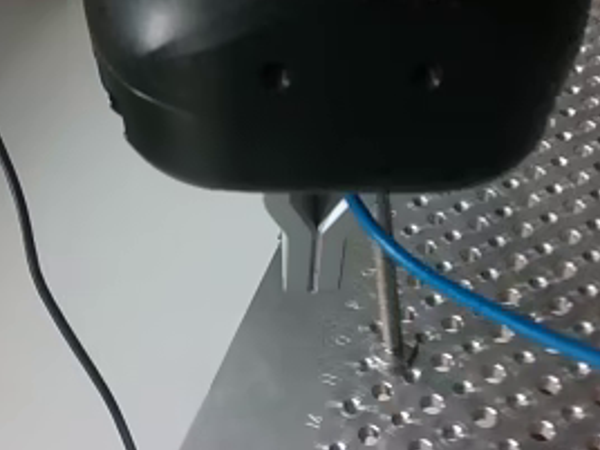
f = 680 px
ok so point x=157, y=375 and the thin rod seen at x=386, y=278, which one is further away from the camera in this shot
Answer in JSON.
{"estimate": "point x=157, y=375"}
Point x=430, y=227 — depth (centimeters)? No need to be exact. Answer in JSON.
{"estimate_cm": 34}
Give me the depth of point x=285, y=437. Use centimeters. No need to be exact. Answer in JSON.
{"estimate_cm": 27}
